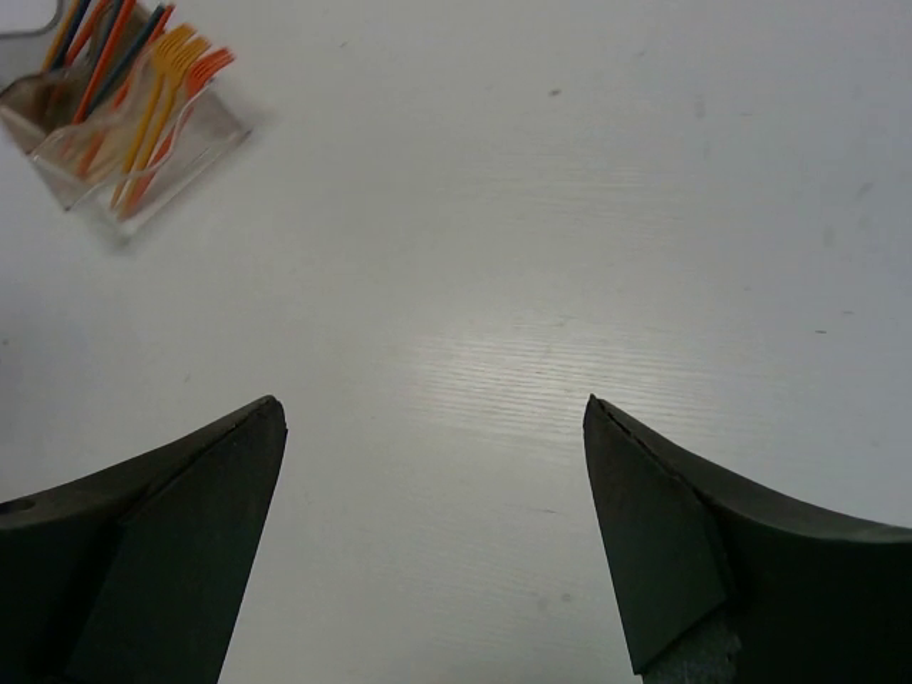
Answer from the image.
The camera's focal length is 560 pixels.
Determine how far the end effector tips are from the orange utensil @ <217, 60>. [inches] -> About 17.1 inches straight-line.
